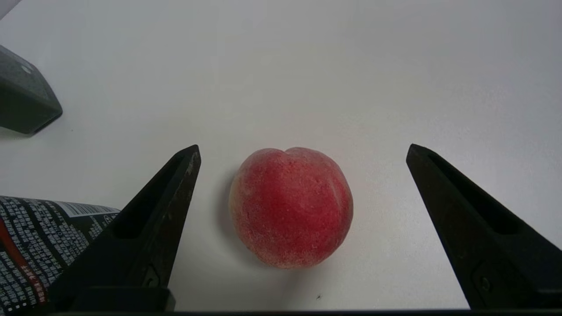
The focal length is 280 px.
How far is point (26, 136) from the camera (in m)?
0.25
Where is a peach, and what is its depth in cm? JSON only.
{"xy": [290, 199], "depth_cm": 14.4}
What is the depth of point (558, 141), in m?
0.21
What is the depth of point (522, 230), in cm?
7.4
